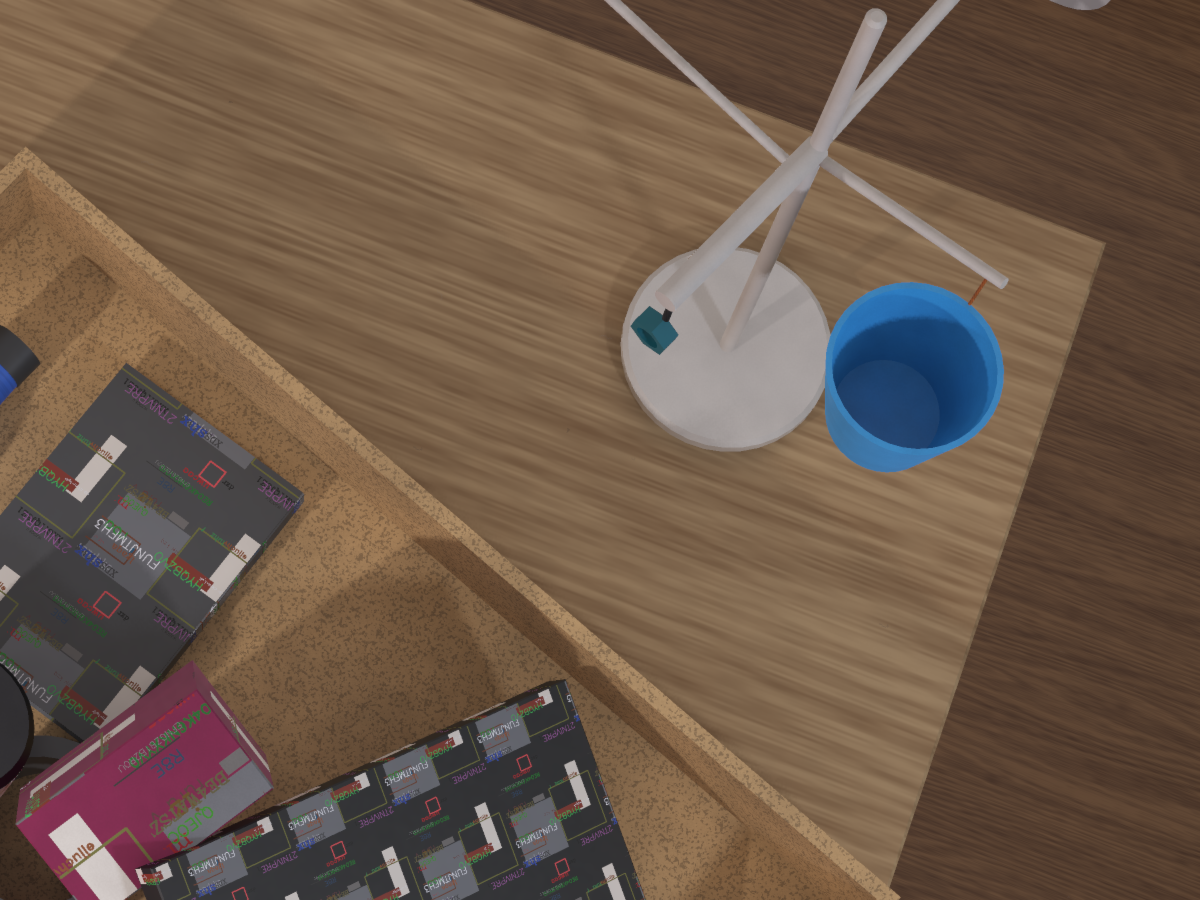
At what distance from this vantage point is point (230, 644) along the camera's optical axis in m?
1.675

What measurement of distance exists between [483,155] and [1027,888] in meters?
1.051

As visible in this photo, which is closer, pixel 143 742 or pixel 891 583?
pixel 143 742

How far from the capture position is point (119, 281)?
171.2 centimetres

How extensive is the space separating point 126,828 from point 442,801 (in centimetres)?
16.3

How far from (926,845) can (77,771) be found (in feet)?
3.932

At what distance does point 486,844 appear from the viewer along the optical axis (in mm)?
1584

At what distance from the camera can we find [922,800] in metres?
2.592

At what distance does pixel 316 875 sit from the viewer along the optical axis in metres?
1.534

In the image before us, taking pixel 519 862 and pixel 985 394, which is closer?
pixel 985 394

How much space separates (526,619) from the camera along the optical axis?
5.447ft

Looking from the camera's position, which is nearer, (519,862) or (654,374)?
(519,862)

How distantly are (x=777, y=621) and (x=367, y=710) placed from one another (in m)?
0.227

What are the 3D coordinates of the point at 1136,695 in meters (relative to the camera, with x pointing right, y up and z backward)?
(0.447, -0.205, -2.635)

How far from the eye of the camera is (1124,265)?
2.739 m

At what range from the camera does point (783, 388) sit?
1.734 m

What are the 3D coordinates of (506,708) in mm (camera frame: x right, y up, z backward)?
(-47, -131, -1600)
